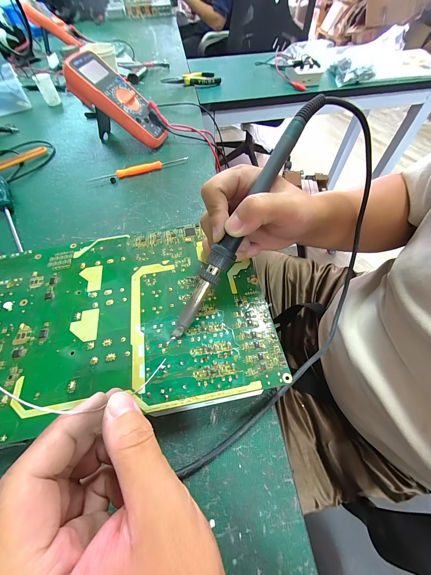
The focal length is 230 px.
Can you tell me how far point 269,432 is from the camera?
0.193 meters

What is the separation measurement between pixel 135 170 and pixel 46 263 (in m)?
0.229

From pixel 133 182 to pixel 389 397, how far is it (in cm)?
46.7

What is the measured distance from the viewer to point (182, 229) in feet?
0.907

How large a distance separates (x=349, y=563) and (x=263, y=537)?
34.52 inches

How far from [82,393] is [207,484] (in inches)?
4.75

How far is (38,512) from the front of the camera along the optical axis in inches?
3.31

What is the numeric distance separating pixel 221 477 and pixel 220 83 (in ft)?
2.727

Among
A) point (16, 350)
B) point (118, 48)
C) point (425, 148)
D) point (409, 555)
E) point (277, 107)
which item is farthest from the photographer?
point (425, 148)

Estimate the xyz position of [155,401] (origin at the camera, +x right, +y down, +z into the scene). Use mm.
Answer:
(-46, 89, 177)

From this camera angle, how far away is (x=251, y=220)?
17.4 centimetres

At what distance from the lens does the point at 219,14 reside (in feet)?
4.530

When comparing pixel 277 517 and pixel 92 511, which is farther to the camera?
pixel 277 517

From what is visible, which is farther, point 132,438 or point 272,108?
point 272,108

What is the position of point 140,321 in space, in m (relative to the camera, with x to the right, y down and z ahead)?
(-0.070, 0.032, 0.213)

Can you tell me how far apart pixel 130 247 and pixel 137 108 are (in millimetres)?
314

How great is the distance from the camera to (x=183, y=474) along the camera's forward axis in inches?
6.90

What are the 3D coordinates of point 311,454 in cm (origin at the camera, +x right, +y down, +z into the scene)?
(14.2, 24.8, 33.8)

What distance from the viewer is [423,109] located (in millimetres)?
680

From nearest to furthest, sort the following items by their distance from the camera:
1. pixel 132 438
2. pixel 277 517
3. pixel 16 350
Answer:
1. pixel 132 438
2. pixel 277 517
3. pixel 16 350

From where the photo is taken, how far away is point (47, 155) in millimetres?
441

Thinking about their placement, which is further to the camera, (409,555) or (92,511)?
(409,555)

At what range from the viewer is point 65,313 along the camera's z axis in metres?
0.222
